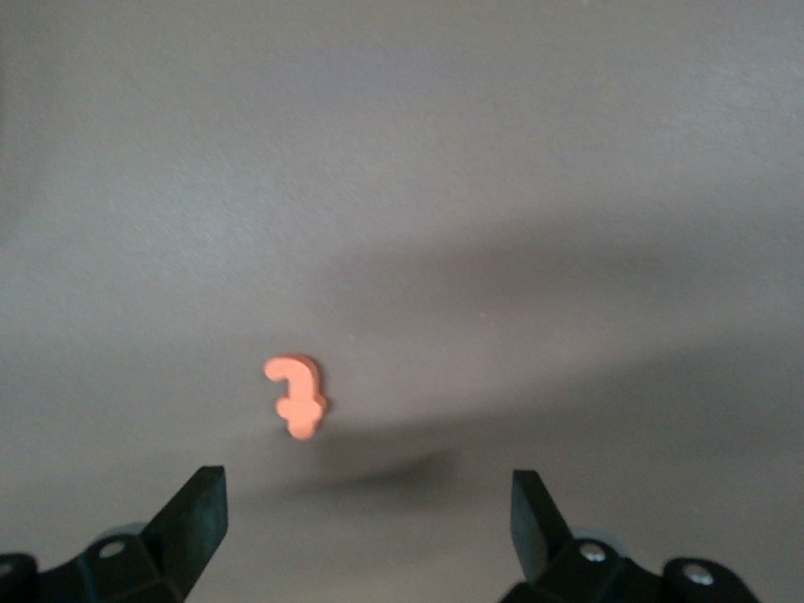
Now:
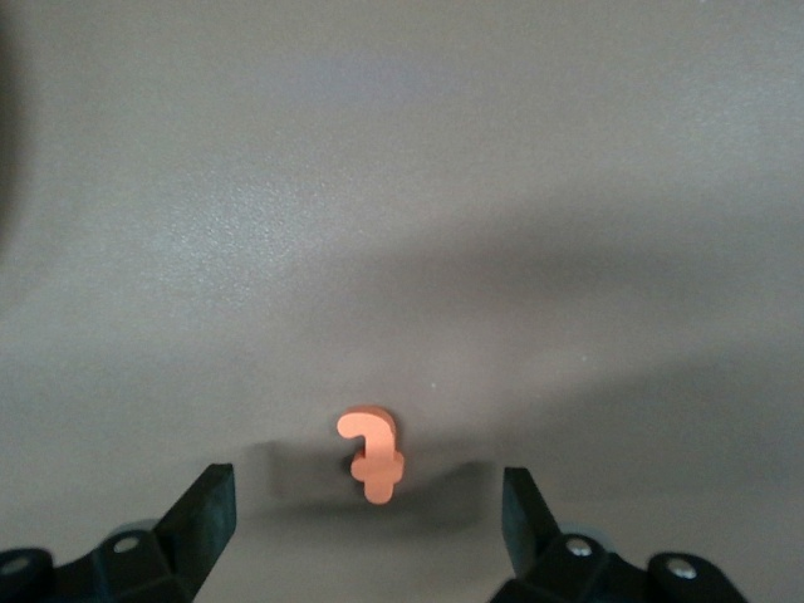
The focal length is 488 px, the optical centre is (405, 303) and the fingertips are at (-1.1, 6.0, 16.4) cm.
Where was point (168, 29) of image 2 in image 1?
[137, 27]
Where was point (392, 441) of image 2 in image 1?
[312, 384]
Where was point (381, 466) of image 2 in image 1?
[302, 406]
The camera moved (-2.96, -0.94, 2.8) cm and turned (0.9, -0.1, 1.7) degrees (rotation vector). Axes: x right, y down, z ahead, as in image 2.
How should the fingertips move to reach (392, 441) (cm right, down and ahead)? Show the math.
Same point in image 1: (312, 384)
Lens distortion: small
Without the rotation = (312, 384) rotated by (-0.9, 0.1, -1.7) degrees = (315, 395)
Disparity in x = 315 - 392 = -77 px
Pixels from centre = 315 - 405 = -90 px
Depth = (focal length × move right - pixels from centre × move ahead) / disparity = (488 × (-2.96) - (-90) × 2.8) / (-77) = (-1444.48 - (-252)) / (-77) = -1192.48 / (-77) = 15.5 cm
Right of the camera = (x - centre x) × depth / focal length = (392 - 405) × 15.5 / 488 = -0.4 cm
Down from the camera = (y - centre y) × depth / focal length = (441 - 303) × 15.5 / 488 = 4.4 cm
From the fingertips = (right, down, depth) - fingertips = (-0.4, 4.4, 15.5) - (-1.1, 6.0, 16.4) = (0.7, -1.6, -0.9) cm
Between the fingers? maybe
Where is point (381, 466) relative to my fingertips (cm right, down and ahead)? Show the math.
Same point in image 1: (302, 406)
Lens distortion: small
Without the rotation = (302, 406) rotated by (-0.9, 0.1, -1.7) degrees = (306, 417)
Disparity in x = 306 - 381 = -75 px
Pixels from centre = 306 - 405 = -99 px
Depth = (focal length × move right - pixels from centre × move ahead) / disparity = (488 × (-2.96) - (-99) × 2.8) / (-75) = (-1444.48 - (-277.2)) / (-75) = -1167.28 / (-75) = 15.6 cm
Right of the camera = (x - centre x) × depth / focal length = (381 - 405) × 15.6 / 488 = -0.8 cm
Down from the camera = (y - centre y) × depth / focal length = (466 - 303) × 15.6 / 488 = 5.2 cm
From the fingertips = (right, down, depth) - fingertips = (-0.8, 5.2, 15.6) - (-1.1, 6.0, 16.4) = (0.3, -0.8, -0.8) cm
Between the fingers? yes
